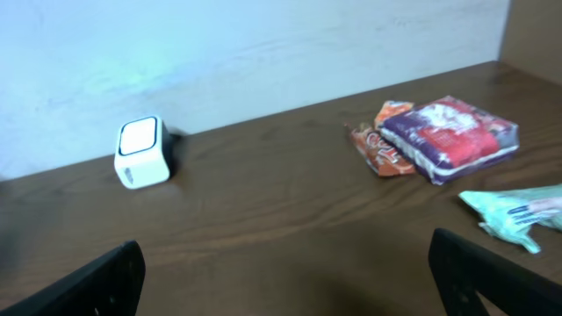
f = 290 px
**Question:** Left of the end effector or right of it, where's the teal wrapper near column 518, row 215?
**Answer:** right

**Question:** What's the approach-axis offset to the teal wrapper near column 518, row 215 from the fingertips? [inches]
**Answer:** approx. 6.5 in

**Question:** Say whether the arm needs to shift left or right to align with the red snack bar near column 381, row 150.
**Answer:** right

**Question:** What is the distance that the fingertips are from the purple packet near column 457, row 127? [inches]
**Answer:** approx. 15.1 in

**Question:** Measured only along the gripper's pointing direction, how far away from the fingertips is the red snack bar near column 381, row 150? [inches]
**Answer:** approx. 12.6 in

